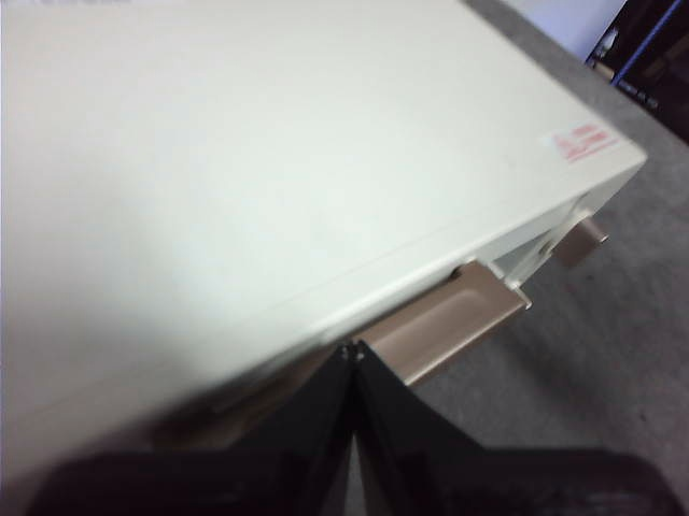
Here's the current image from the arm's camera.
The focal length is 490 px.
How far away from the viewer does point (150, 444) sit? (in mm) It's about 131 mm away.
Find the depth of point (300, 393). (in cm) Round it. That's 10 cm.
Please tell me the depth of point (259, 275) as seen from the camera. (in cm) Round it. Roughly 15 cm.
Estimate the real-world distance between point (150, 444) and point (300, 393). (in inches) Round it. 2 in
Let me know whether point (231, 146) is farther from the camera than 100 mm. Yep
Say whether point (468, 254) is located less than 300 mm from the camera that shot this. Yep
